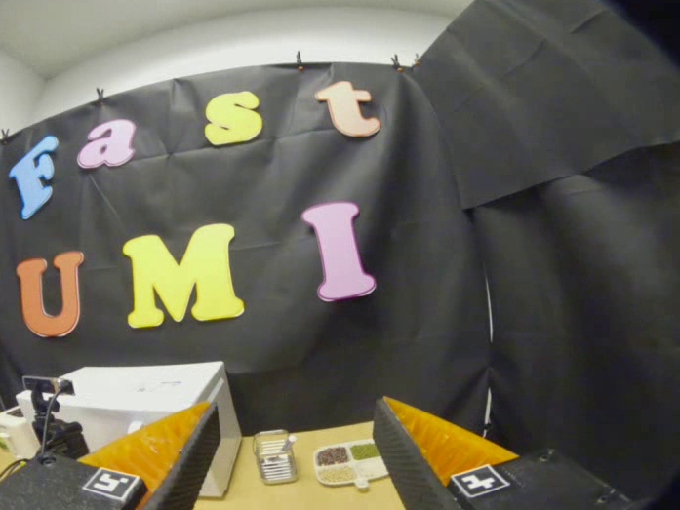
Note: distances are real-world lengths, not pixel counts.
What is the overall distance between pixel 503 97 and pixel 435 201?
1.513ft

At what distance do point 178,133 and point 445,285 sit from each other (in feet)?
3.336

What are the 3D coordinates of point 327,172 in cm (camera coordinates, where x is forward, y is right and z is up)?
(92.6, -3.1, 28.7)

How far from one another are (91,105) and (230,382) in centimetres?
129.3

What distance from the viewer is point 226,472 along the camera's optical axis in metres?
0.442

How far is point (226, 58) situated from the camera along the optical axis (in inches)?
40.30

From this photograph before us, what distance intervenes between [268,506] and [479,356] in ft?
2.594

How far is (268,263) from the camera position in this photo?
84.4 cm

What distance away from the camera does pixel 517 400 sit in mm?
731

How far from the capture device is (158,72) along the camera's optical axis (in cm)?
95.6

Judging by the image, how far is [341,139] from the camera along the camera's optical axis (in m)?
0.955

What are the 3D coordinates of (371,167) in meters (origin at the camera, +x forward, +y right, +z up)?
(0.930, 0.103, 0.306)

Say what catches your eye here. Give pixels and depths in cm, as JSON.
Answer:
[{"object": "microwave", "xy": [145, 403], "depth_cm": 38.2}]

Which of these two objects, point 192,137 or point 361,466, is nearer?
point 361,466

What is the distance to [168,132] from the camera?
2.825 ft

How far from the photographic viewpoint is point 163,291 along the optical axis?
0.771 m

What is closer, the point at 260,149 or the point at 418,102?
the point at 260,149
